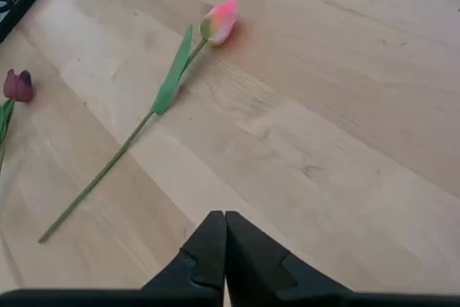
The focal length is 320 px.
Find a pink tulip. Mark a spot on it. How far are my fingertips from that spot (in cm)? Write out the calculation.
Where the fingertips would meet: pixel (226, 221), depth ≈ 10.9 cm
Pink tulip: pixel (215, 27), depth ≈ 31.6 cm
Ahead = object depth - fingertip depth = 31.6 - 10.9 = 20.7 cm
Right of the fingertips ≈ 0.9 cm
Down from the fingertips ≈ -16.0 cm
Distance = √(ahead² + right² + down²) = √(20.7² + 0.9² + (-16.0)²) = 26.2 cm
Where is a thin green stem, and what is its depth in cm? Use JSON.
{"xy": [85, 191], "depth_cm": 35.3}
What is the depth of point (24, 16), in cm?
56.4
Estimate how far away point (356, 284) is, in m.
0.214
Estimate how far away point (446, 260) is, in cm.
19.7
